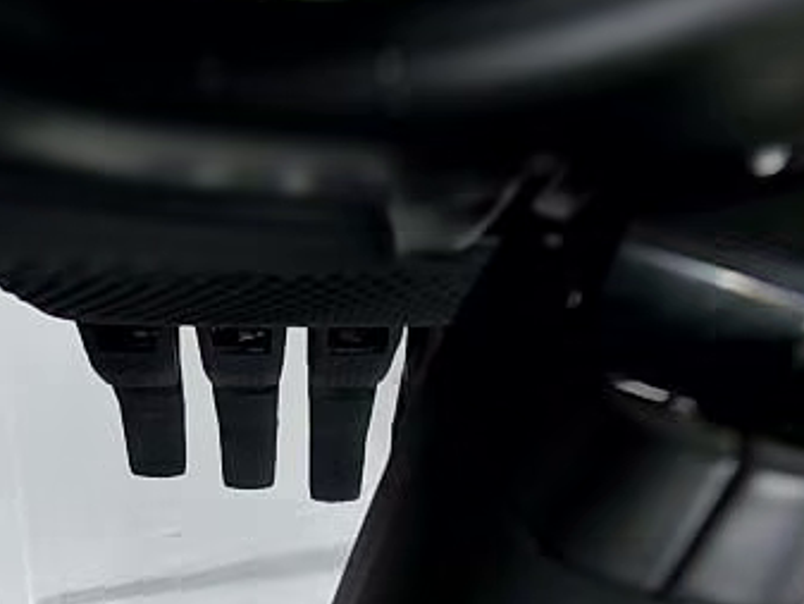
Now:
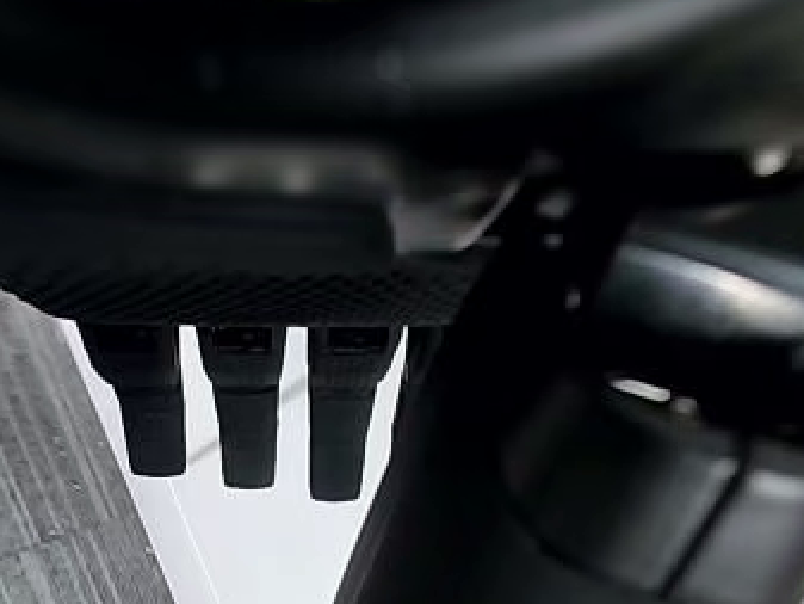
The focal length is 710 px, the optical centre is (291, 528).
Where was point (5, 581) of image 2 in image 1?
out of view
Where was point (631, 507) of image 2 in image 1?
on the gripper
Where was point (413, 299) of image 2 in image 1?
on the gripper
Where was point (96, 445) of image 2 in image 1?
out of view
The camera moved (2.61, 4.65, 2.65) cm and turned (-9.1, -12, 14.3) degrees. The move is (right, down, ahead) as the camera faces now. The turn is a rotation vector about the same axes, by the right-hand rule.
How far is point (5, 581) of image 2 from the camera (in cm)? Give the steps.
In image 1: out of view, so can't triangulate
Estimated depth ≈ 60.4 cm
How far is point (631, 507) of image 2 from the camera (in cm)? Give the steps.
In image 1: it moves with the camera, so can't triangulate
Estimated depth ≈ 4.2 cm
